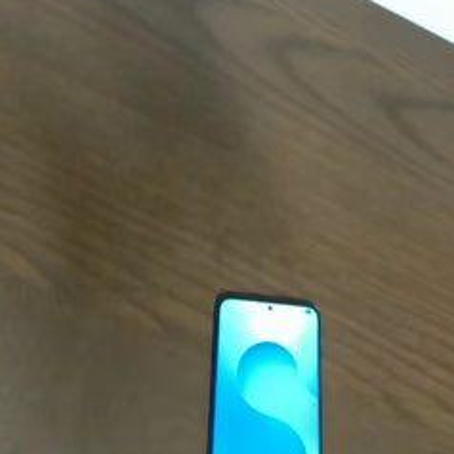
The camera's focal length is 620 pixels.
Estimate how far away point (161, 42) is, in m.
0.484
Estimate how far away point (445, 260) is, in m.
0.501
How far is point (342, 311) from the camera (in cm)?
45.1
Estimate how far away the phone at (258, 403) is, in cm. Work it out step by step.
Real size ≈ 7.5 cm
Edges: (210, 403), (321, 403)
Size in pixels = 321 - 210 = 111 px
Distance from the camera = focal length * real size / size in pixels = 620 * 7.5 / 111 = 41.9 cm
